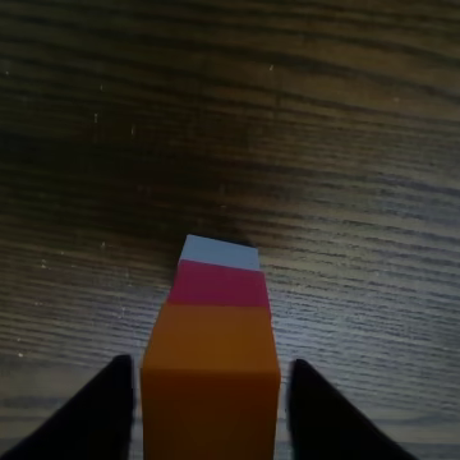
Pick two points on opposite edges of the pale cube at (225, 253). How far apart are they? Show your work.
Actual size ≈ 2.5 cm
Endpoints: (183, 247), (259, 258)
Apparent size = √((259 − 183)² + (258 − 247)²) = 77 px
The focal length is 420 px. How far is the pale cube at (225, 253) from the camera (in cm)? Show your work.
Distance from the camera = focal length × actual size / apparent size = 420 × 2.5 / 77 = 13.6 cm
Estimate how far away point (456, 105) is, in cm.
13.2
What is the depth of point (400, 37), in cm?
12.8
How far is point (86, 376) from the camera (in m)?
0.170
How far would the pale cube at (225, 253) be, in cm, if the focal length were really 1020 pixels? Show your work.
Distance from the camera = focal length × actual size / apparent size = 1020 × 2.5 / 77 = 33.1 cm
